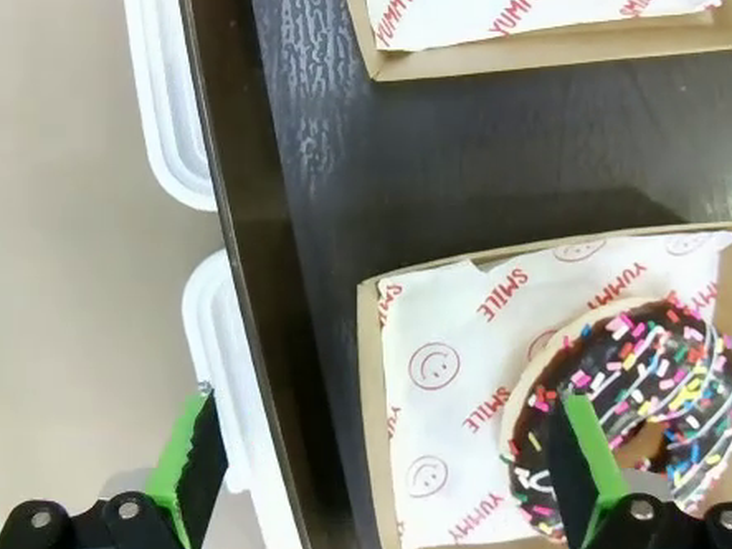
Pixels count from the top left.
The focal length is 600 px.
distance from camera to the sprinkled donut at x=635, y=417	16.4 centimeters.
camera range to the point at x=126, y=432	43.2 centimeters.
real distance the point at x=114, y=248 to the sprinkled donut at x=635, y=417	35.2 centimeters.
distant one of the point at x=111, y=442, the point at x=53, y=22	The point at x=111, y=442.
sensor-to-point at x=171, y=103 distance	36.0 centimeters.
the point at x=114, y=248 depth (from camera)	39.7 centimeters.
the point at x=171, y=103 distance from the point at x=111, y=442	26.5 centimeters.
